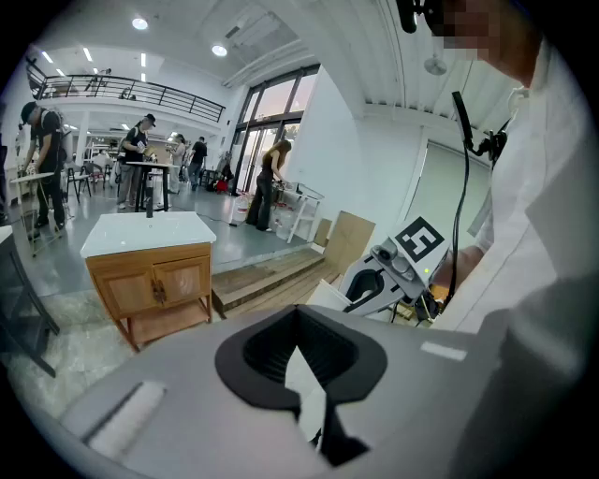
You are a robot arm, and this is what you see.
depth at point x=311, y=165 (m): 2.526
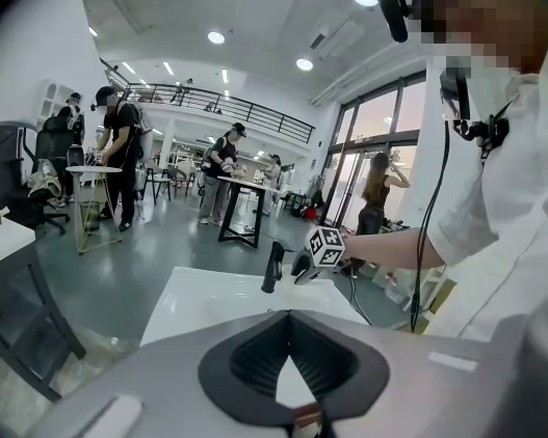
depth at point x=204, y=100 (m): 4.490
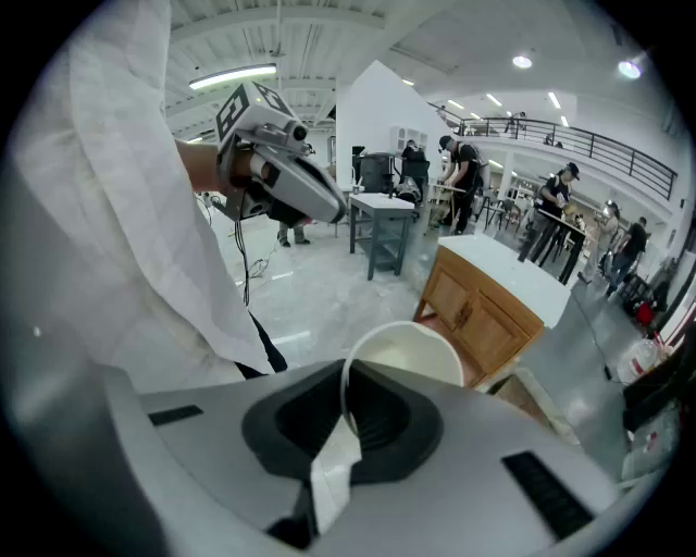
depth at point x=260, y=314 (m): 1.316
